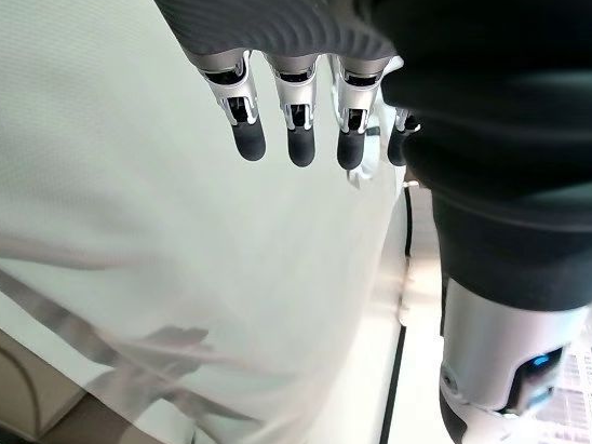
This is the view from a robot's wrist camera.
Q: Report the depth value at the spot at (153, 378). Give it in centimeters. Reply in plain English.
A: The camera is separated from the spot at (153, 378) by 37.9 cm.
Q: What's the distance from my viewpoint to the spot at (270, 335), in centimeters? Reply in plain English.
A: The range from the camera to the spot at (270, 335) is 37.4 cm.
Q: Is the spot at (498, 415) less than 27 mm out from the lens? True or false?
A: false
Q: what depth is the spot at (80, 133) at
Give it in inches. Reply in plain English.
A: Seen from the camera, the spot at (80, 133) lies at a depth of 8.7 in.
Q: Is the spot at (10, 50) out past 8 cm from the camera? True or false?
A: true
